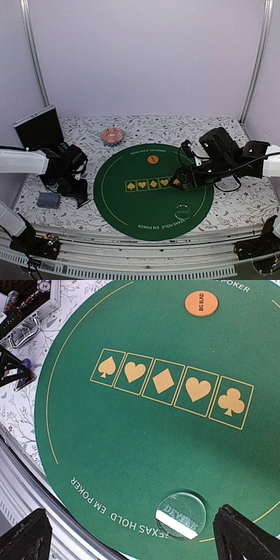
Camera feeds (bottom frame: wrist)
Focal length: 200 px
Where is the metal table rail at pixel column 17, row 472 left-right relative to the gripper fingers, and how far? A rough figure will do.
9 in left
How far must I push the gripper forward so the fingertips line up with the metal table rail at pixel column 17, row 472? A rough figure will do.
8 in
